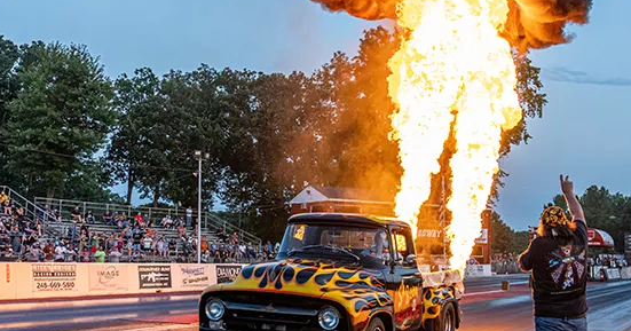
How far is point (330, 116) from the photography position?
67854 mm

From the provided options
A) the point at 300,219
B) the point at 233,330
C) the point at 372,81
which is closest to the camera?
the point at 233,330

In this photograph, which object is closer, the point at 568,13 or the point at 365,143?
the point at 568,13

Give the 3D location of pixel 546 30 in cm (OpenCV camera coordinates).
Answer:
(583, -342, 2013)

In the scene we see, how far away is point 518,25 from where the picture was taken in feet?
67.6

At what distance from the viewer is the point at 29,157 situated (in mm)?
48932

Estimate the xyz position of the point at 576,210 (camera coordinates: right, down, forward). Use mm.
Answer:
(2595, 444, 7960)

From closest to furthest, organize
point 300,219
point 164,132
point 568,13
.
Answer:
point 300,219 < point 568,13 < point 164,132

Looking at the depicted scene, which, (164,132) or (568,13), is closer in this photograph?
(568,13)

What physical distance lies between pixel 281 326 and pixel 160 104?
193 ft

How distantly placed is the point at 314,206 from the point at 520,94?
1591 centimetres

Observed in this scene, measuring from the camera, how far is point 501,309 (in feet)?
78.5

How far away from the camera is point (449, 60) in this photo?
1980cm

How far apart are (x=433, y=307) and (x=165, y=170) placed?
54044mm

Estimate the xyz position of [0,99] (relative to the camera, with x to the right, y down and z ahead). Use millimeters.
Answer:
(-23269, -4908, 57049)

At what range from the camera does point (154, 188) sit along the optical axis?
66.7m

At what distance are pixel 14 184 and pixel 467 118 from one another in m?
43.4

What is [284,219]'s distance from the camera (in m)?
68.1

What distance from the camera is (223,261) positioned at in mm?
44438

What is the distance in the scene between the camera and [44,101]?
49414 millimetres

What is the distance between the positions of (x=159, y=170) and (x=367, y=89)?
19833 mm

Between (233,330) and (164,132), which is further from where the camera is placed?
(164,132)

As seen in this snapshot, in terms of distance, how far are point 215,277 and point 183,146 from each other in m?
31.2
